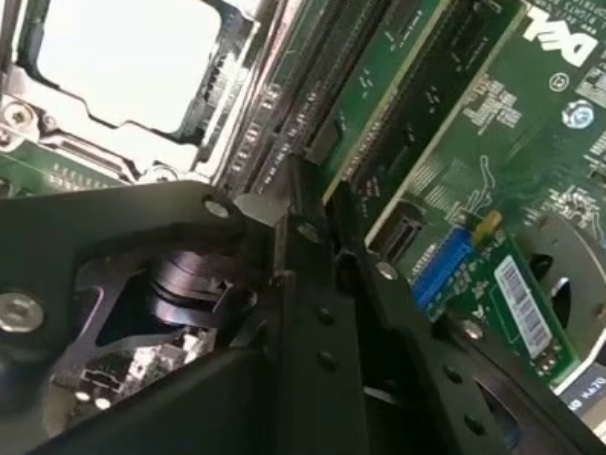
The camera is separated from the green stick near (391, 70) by 0.152 m.
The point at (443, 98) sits 0.148 m from the camera.
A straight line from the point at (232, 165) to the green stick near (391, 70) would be 0.057 m long.
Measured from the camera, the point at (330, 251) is 0.130 m away.
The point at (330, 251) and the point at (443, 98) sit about 0.049 m from each other.
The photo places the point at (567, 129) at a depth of 0.176 m.
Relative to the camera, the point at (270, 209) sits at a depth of 0.143 m.
